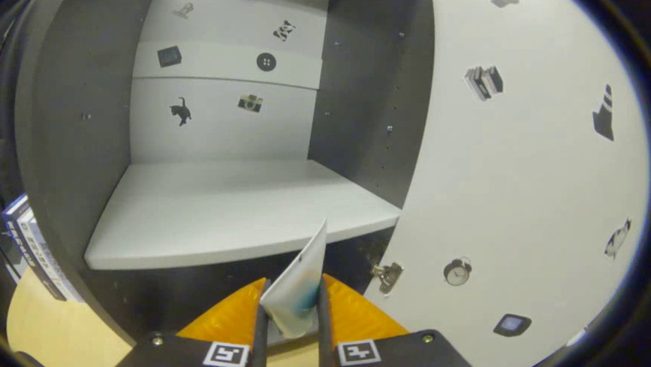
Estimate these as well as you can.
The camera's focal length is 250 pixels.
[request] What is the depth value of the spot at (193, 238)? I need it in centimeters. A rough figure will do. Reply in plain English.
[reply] I'd say 17cm.
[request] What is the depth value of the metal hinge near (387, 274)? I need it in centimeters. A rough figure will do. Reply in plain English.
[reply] I'd say 32cm.
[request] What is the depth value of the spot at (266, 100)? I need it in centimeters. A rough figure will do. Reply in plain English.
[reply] I'd say 43cm.
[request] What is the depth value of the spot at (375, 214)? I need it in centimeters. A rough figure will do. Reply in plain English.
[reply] I'd say 29cm.
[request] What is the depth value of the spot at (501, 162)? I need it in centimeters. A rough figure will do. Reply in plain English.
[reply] I'd say 19cm.
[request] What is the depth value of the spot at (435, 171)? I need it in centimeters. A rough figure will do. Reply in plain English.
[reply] I'd say 26cm.
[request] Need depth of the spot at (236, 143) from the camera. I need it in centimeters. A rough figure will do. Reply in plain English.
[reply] Approximately 43cm.
